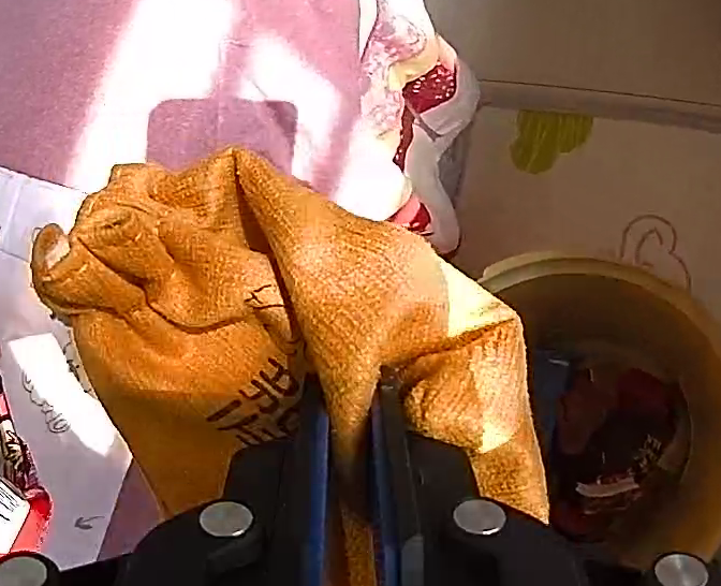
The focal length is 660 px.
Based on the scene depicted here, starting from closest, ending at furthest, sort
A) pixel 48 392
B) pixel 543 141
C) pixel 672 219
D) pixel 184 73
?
1. pixel 48 392
2. pixel 184 73
3. pixel 672 219
4. pixel 543 141

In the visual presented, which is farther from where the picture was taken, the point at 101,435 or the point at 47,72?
the point at 47,72

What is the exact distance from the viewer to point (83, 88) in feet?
1.148

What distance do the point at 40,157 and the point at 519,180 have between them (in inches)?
23.11

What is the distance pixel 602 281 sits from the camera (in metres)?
0.481

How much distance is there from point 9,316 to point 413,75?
1.307 ft

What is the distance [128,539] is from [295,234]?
0.917 feet

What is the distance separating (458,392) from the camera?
11.8 cm

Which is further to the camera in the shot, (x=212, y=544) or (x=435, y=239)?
(x=435, y=239)

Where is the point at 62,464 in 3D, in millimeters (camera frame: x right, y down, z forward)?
(-155, 93, 316)

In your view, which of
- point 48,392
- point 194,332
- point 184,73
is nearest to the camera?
point 194,332

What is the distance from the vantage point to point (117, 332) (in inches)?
5.13

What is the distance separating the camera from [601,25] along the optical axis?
0.783 m

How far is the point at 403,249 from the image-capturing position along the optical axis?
0.412 ft

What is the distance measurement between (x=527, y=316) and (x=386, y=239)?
49.3 centimetres

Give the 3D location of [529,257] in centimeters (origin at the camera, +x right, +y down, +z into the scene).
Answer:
(12.8, -2.6, 48.9)

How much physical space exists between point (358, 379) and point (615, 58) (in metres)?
0.795

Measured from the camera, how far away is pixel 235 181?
136 millimetres

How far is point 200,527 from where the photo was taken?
0.261 ft

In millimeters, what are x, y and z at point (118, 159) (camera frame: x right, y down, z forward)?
(-131, -71, 335)

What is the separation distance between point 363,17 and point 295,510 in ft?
1.385

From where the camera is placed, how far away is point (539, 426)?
2.196 ft

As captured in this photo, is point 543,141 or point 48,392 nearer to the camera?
point 48,392
